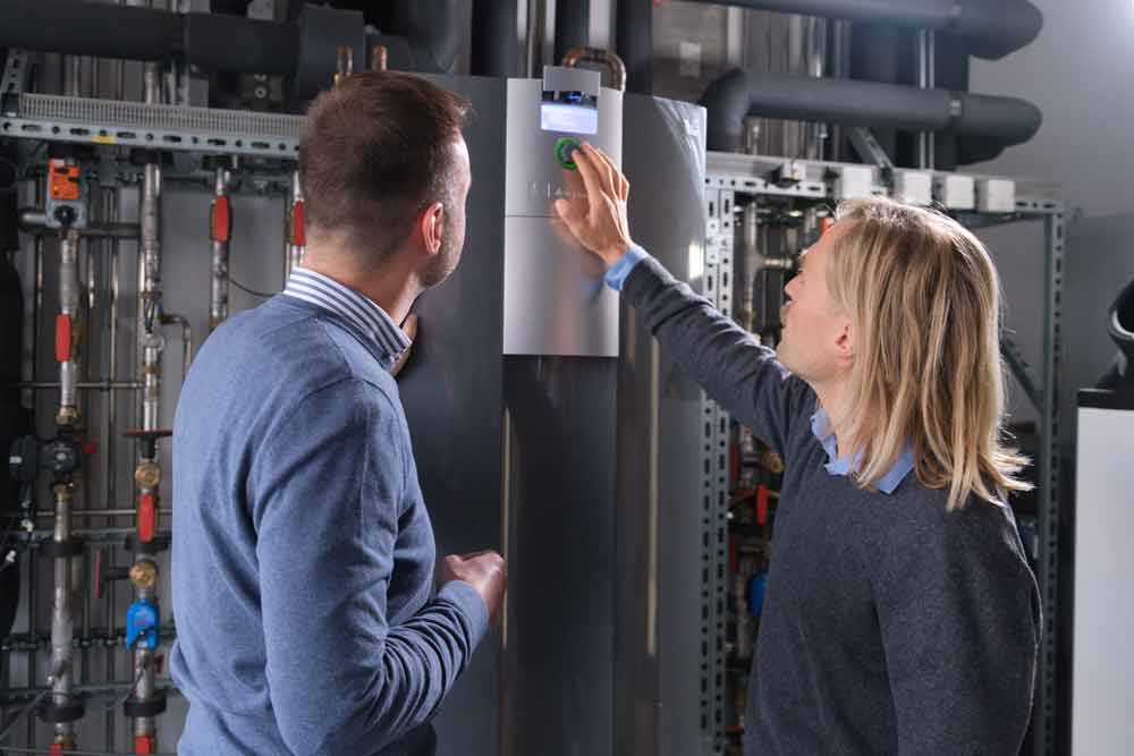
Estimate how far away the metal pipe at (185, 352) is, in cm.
240.6
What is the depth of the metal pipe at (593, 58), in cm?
152.9
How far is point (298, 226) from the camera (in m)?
2.178
